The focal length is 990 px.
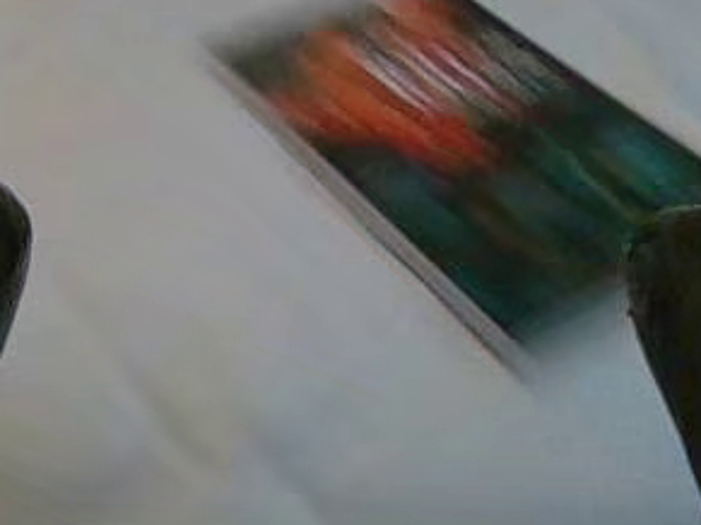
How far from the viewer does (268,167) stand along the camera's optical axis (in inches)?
15.91

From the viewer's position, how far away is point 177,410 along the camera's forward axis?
33.3cm

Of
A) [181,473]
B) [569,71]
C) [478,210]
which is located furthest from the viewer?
[569,71]

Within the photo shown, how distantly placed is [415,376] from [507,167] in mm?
110

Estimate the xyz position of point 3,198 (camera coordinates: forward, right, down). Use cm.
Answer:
(9.6, -3.5, -0.6)

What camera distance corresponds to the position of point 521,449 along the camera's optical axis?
13.38 inches

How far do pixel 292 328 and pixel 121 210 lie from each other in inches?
3.28

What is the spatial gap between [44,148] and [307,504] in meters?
0.18

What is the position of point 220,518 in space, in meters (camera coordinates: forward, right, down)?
(0.326, -0.043, 0.082)

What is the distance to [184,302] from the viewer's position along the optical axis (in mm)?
352

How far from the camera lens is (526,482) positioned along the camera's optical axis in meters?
0.34

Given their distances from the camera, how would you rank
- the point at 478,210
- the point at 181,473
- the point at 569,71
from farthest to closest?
the point at 569,71 > the point at 478,210 > the point at 181,473

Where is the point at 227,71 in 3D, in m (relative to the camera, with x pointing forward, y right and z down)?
(0.451, -0.057, -0.088)

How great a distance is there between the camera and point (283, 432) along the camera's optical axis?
334mm

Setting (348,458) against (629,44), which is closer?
(348,458)

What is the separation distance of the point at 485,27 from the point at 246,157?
0.516 feet

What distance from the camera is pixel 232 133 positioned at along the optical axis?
16.45 inches

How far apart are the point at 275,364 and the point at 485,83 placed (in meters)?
0.18

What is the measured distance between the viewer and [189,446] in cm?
33.0

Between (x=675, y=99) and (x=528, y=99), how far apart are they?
76mm

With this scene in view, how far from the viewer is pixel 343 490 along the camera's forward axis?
1.082ft

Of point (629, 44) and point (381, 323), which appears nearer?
point (381, 323)
